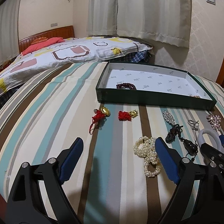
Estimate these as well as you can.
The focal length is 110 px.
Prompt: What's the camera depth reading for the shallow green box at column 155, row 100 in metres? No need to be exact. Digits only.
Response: 0.21

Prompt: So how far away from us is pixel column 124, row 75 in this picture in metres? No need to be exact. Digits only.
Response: 0.34

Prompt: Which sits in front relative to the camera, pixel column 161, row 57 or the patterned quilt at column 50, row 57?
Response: patterned quilt at column 50, row 57

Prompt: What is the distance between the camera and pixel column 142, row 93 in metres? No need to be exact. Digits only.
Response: 0.20

